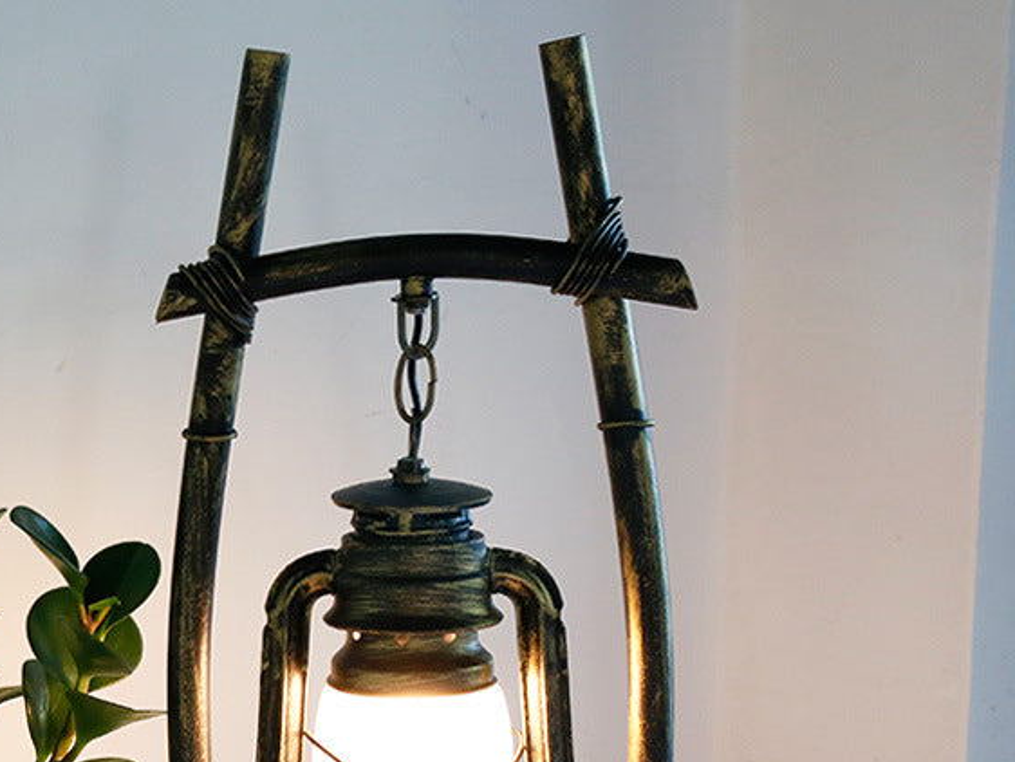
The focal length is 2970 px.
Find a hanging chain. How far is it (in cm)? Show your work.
Position in the image: (416, 356)
Edge pixels: (414, 461), (418, 277)
Size in pixels = √((418 − 414)² + (461 − 277)²) = 184 px
Real size ≈ 7.8 cm
Depth = focal length × real size ÷ size in pixels = 2970 × 7.8 ÷ 184 = 125.9 cm
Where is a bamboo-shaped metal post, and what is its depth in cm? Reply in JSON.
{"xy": [640, 687], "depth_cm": 119.0}
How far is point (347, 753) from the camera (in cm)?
121.0
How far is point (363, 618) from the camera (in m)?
1.196
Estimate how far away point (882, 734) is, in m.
1.713
